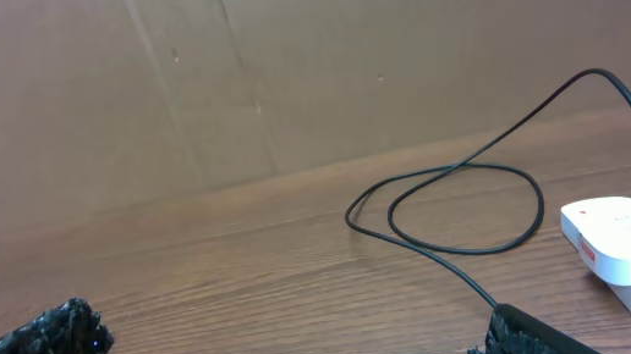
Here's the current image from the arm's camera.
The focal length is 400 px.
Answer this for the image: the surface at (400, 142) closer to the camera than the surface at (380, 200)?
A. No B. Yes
A. No
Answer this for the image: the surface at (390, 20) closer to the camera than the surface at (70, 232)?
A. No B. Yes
B. Yes
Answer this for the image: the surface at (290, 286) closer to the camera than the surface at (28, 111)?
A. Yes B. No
A. Yes
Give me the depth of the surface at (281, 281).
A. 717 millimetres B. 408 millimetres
B. 408 millimetres
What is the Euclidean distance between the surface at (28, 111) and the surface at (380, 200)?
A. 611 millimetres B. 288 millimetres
A. 611 millimetres
